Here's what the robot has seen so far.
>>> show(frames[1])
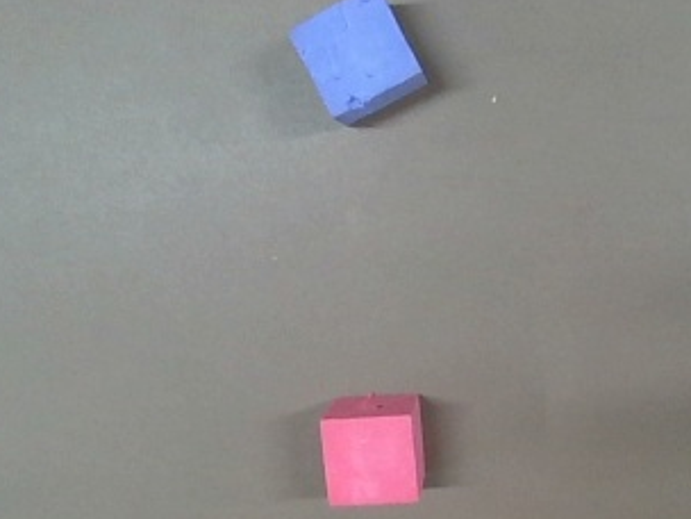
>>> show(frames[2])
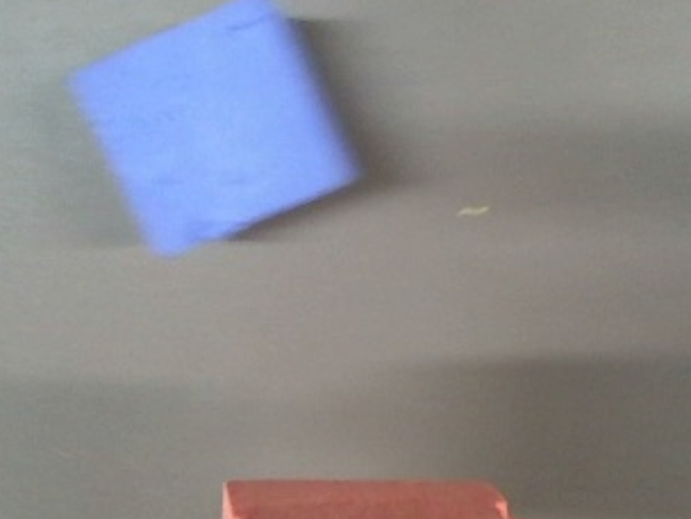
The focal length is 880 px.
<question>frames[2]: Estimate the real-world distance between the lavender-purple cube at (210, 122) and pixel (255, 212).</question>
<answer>1.1 inches</answer>
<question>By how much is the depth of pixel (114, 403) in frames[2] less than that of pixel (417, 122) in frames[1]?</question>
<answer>10.2 inches</answer>
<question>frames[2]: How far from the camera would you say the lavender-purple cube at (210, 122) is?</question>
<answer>10.4 inches</answer>
